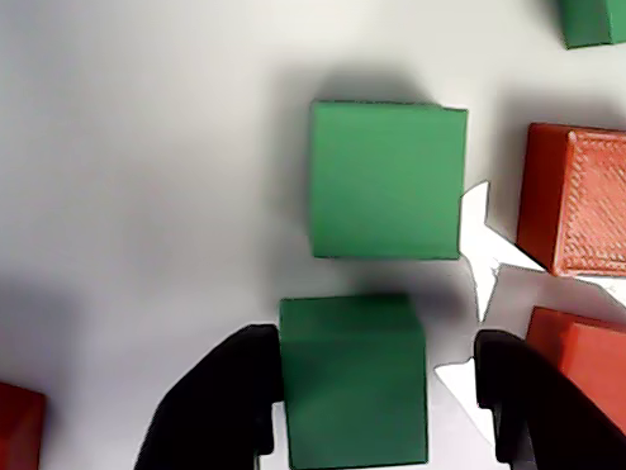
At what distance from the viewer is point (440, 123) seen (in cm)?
9.4

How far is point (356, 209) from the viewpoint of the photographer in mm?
96

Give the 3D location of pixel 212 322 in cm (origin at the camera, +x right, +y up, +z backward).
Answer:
(-1.7, -1.5, -11.8)

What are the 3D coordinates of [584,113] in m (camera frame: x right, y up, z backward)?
(0.047, 0.021, -0.113)

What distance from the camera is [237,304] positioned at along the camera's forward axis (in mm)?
117

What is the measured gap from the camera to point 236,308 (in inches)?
4.62

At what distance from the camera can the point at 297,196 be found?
0.12 m

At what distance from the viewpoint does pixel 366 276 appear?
11.6 centimetres

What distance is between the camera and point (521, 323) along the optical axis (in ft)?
0.38

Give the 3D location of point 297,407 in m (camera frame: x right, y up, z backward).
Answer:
(-0.003, -0.025, -0.098)

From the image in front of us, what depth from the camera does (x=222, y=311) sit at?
117 mm

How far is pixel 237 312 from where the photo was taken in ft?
0.39
